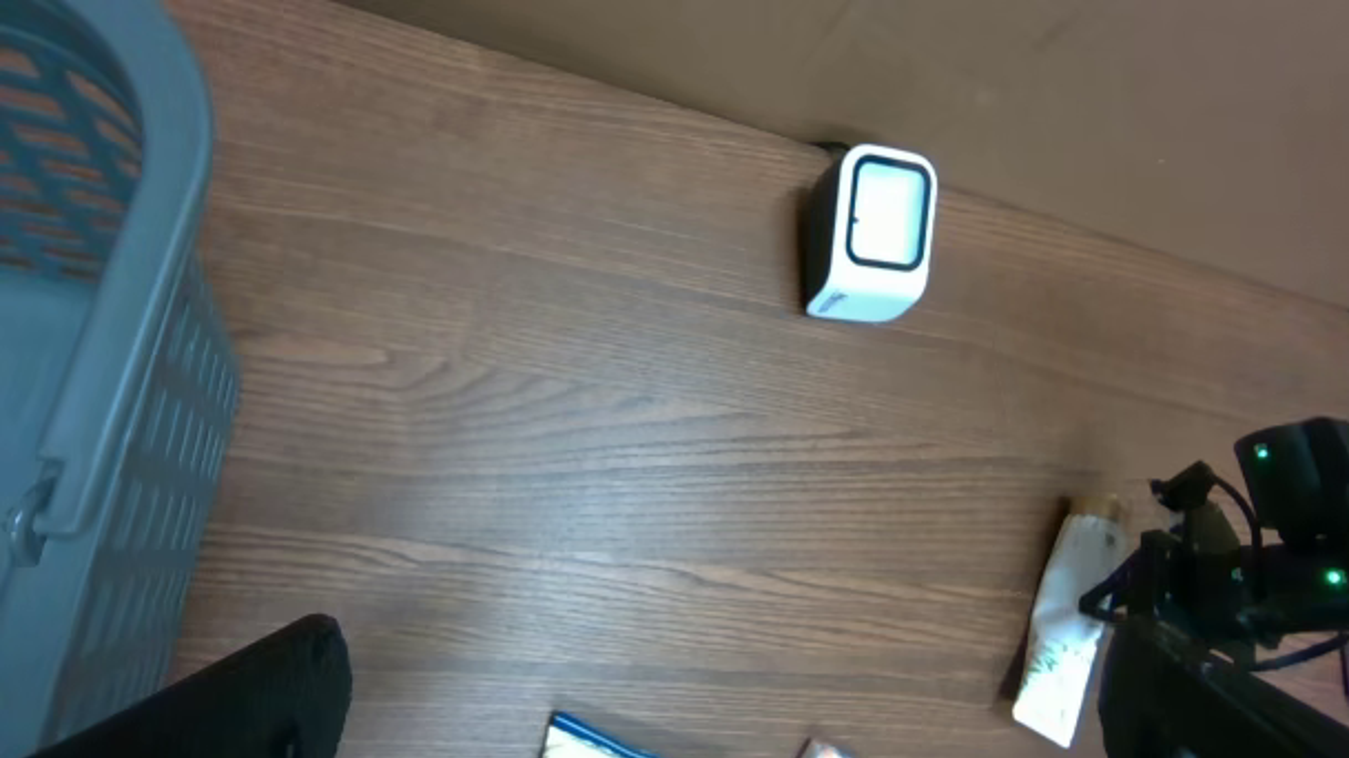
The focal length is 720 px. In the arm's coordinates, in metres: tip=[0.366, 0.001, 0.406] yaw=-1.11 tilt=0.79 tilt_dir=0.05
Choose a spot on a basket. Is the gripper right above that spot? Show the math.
Basket: pixel (116, 344)
Going straight down, the gripper lands at: (471, 596)
Gap right in the image ≈ -0.121 m
Gap up in the image ≈ 0.073 m
Image right, in the arm's axes = (cos(yaw), sin(yaw)) = (cos(-1.11), sin(-1.11)) = (0.445, -0.896)
Image up, in the arm's axes = (-sin(yaw), cos(yaw)) = (0.896, 0.445)
Move = gap right × image right + gap up × image up = -0.121 × (0.445, -0.896) + 0.073 × (0.896, 0.445) = (0.012, 0.141) m
Target = tip + move = (0.366, 0.001) + (0.012, 0.141) = (0.378, 0.142) m
Length of the move = √(0.012² + 0.141²) = 0.142 m
Lined up (within 0.02 m)? 0.142 ≥ 0.02, so no
